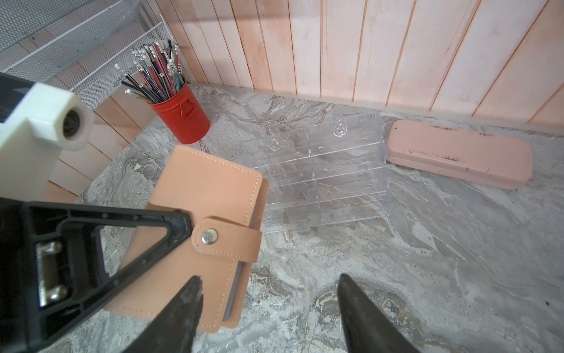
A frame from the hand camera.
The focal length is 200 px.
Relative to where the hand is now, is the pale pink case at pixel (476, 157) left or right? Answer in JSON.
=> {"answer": "right"}
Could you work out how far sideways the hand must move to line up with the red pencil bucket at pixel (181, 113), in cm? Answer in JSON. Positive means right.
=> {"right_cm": -19.8}
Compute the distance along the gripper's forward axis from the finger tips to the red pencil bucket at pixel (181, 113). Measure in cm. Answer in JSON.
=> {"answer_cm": 37.3}
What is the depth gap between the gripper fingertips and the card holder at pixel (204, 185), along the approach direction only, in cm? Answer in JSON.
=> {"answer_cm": 5.6}
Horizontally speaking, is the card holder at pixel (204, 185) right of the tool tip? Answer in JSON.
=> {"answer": false}
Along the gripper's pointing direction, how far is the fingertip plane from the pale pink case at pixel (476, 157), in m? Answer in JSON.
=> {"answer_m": 0.196}
